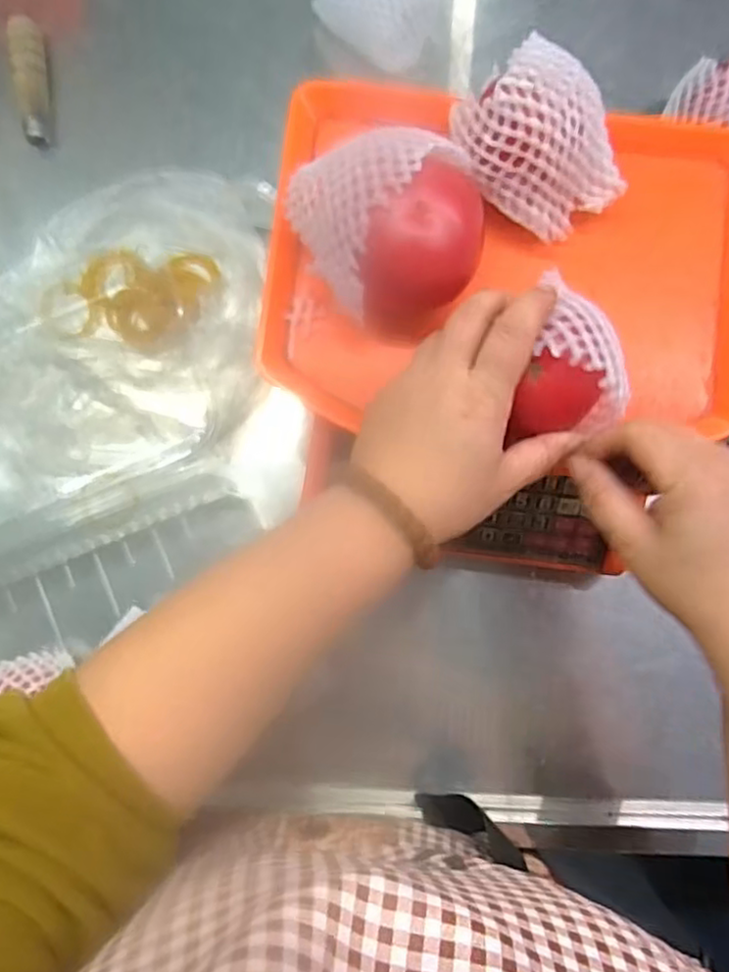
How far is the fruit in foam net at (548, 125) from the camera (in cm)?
37.2
